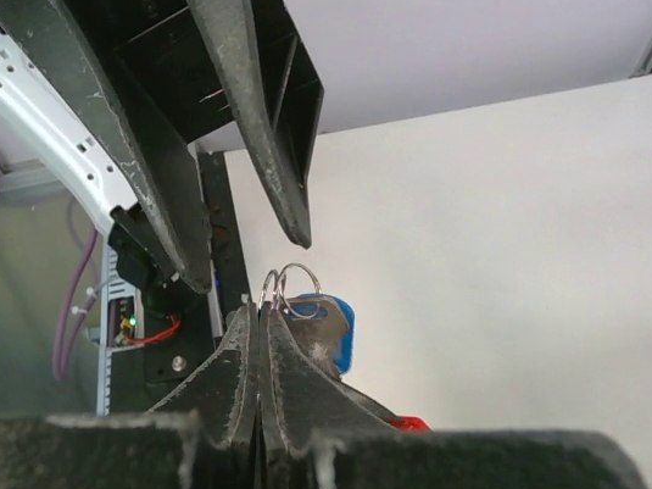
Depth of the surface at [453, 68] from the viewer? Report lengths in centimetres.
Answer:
The surface at [453, 68] sits about 81.2 centimetres away.
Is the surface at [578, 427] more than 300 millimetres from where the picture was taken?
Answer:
Yes
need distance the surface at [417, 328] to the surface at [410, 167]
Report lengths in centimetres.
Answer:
24.8 centimetres or so.
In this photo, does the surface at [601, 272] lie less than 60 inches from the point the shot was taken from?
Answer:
Yes
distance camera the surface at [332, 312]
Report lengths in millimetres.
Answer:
Approximately 163 millimetres.
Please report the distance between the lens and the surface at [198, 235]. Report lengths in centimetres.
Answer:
Around 17.2 centimetres.
